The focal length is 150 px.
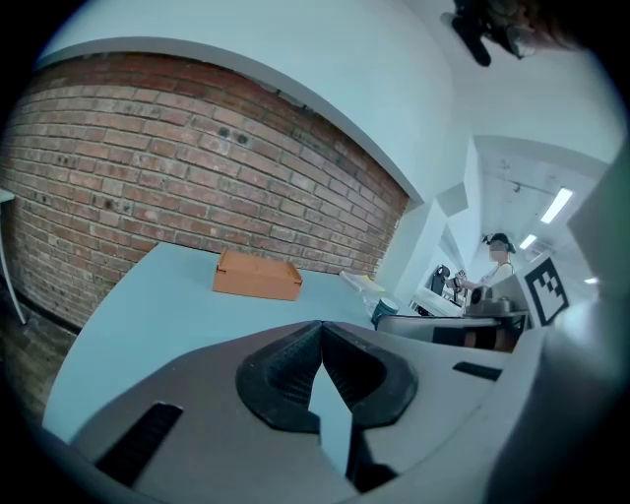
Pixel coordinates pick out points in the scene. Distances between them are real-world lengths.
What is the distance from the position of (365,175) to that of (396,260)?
0.592 metres

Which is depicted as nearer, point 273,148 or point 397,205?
point 273,148

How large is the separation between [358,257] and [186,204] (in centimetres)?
88.8

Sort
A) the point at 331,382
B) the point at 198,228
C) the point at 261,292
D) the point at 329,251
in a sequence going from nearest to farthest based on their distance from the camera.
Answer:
the point at 331,382, the point at 261,292, the point at 198,228, the point at 329,251

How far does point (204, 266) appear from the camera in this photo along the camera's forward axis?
1.325ft

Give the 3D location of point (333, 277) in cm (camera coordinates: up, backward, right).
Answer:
(-14.5, -79.3, 9.1)

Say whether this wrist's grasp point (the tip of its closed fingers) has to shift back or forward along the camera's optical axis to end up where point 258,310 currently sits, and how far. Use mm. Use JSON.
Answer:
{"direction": "forward", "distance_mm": 232}

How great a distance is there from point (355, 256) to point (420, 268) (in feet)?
1.890

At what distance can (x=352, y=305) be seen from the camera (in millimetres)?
557

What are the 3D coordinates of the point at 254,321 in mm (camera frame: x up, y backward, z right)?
(-162, -304, -141)

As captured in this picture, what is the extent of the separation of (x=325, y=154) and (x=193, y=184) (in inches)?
20.67

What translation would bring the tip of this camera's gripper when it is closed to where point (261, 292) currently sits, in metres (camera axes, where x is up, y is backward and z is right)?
(-0.063, -0.276, -0.160)

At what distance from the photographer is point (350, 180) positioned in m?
0.677

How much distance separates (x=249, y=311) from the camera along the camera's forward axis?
0.326m

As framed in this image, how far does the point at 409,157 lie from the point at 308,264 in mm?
771

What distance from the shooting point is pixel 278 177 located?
1.723 ft

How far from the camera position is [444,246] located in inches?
67.35

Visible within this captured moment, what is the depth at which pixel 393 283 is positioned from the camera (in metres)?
0.924

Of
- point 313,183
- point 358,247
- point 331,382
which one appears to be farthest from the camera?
point 358,247

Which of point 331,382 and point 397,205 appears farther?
point 397,205

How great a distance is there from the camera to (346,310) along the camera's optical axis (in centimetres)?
50.5

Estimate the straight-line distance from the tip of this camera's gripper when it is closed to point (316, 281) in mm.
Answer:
554

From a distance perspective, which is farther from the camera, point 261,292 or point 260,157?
point 260,157

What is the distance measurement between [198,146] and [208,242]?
345 mm

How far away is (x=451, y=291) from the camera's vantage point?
2.028 m

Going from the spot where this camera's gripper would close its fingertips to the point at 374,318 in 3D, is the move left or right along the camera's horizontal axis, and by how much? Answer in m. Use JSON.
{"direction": "right", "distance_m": 0.194}

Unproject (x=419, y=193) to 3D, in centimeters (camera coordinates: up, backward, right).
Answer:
(35.0, -76.7, 63.2)
